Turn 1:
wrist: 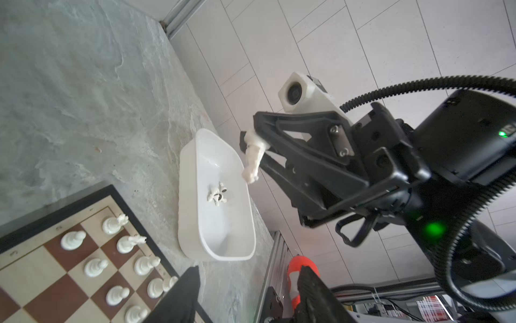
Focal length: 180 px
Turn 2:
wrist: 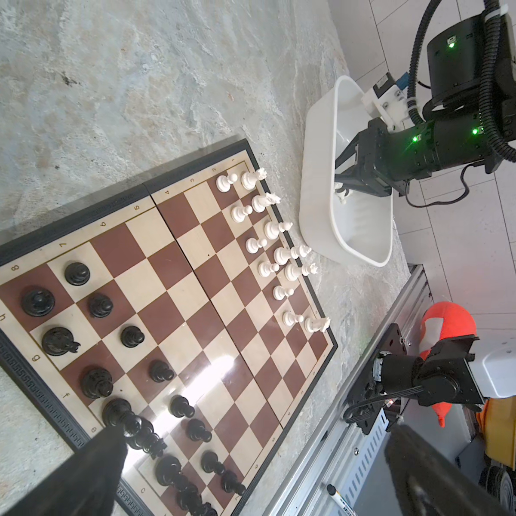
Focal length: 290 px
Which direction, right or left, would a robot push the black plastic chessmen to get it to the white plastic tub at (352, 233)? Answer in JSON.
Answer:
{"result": "right"}
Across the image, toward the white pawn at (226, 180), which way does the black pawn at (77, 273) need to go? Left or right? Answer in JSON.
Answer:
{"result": "right"}
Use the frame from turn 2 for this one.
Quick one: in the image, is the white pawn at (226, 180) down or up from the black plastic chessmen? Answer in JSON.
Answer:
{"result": "up"}
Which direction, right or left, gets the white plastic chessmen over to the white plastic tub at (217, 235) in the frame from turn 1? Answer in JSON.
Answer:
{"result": "right"}
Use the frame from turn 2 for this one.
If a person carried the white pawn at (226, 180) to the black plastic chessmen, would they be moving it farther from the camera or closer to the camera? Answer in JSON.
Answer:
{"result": "closer"}
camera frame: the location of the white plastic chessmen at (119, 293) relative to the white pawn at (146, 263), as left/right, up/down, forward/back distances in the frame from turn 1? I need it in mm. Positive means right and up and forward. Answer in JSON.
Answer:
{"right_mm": -13, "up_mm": -17, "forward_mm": -29}
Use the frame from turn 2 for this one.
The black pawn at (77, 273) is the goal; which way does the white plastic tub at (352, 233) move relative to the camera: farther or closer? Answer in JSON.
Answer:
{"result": "closer"}
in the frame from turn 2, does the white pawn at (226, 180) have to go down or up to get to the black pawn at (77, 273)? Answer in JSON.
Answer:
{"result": "down"}
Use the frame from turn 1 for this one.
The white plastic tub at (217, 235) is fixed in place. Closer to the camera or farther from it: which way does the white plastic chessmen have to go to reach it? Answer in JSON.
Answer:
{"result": "farther"}
